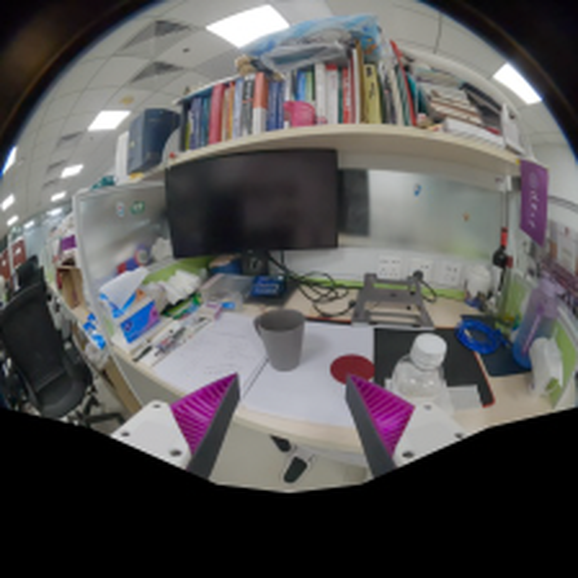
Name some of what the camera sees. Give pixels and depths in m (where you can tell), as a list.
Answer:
- flat red disc (352, 370)
- white desk (298, 388): 0.373 m
- black monitor (254, 199): 0.637 m
- office chair (32, 349)
- clear plastic bottle (427, 380)
- grey cup (279, 339): 0.368 m

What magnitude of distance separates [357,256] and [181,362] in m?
0.61

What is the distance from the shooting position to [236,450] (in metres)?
1.06

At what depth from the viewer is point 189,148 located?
0.59 meters

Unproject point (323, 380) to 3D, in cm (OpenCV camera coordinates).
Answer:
(6.1, 17.0, 38.6)

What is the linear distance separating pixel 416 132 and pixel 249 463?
5.154 feet

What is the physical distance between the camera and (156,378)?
39.8 cm

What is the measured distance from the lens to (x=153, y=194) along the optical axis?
22.53 inches

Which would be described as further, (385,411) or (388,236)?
(388,236)

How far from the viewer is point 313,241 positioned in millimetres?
691

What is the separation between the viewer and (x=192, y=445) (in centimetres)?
6.8

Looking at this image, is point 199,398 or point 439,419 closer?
point 439,419

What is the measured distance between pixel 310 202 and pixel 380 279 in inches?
12.67

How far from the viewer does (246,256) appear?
779 mm

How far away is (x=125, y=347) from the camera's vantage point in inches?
17.76

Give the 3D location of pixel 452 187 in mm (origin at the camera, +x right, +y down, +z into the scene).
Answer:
(537, -333, 538)

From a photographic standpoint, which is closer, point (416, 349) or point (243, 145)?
point (416, 349)

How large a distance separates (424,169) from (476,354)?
57.1 centimetres
